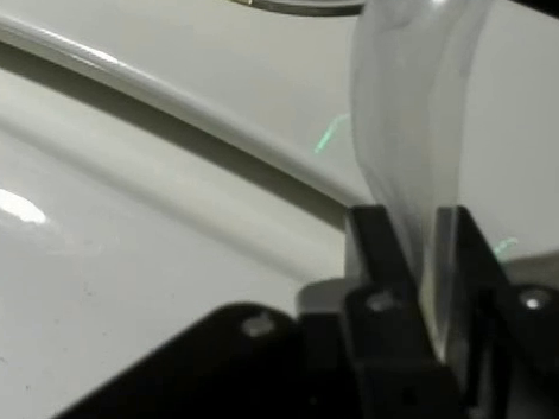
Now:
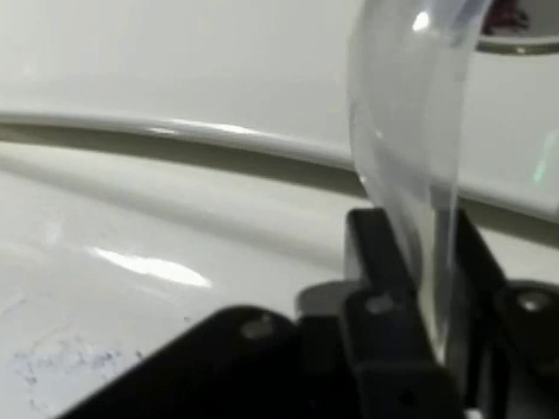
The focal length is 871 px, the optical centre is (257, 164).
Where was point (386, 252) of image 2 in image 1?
on the gripper
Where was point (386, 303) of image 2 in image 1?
on the gripper
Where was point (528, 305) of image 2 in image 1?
on the gripper
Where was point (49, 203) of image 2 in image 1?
out of view
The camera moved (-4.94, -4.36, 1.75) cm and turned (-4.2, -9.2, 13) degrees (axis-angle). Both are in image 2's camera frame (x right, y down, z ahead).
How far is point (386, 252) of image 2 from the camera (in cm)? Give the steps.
Same point in image 1: it moves with the camera, so can't triangulate
Depth by eye ≈ 14.9 cm
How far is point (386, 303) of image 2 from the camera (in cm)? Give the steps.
Same point in image 1: it moves with the camera, so can't triangulate
Depth by eye ≈ 12.8 cm
